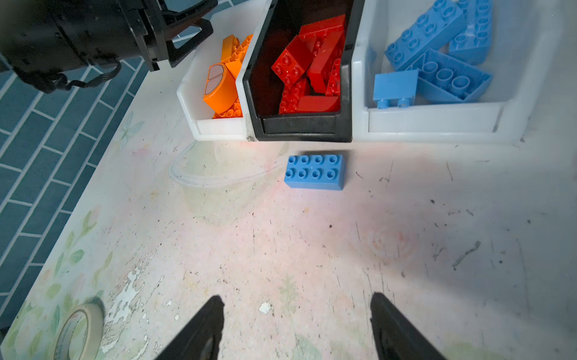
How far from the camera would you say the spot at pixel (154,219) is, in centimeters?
~34.5 cm
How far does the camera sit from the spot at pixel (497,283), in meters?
~0.147 m
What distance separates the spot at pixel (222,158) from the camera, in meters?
~0.328 m
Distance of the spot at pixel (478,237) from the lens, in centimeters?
~16.1 cm
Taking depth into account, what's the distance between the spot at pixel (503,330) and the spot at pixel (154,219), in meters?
~0.431 m
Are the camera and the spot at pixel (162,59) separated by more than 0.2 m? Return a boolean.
true
